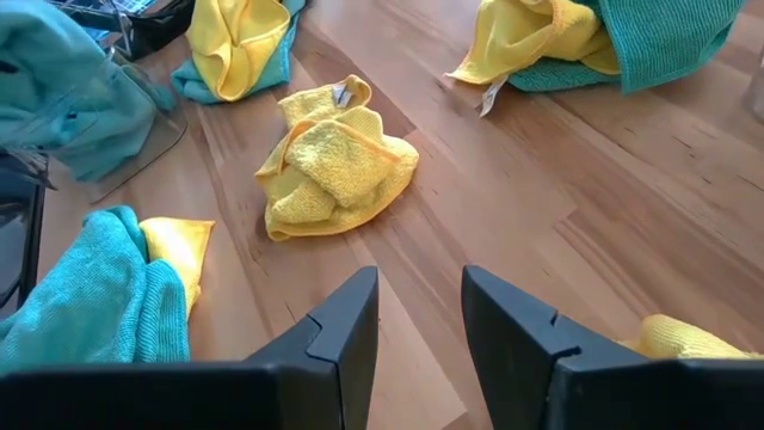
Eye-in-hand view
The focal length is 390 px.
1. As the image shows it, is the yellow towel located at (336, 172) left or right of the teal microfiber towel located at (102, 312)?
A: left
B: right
B
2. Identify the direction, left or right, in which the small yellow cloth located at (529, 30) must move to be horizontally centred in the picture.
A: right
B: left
B
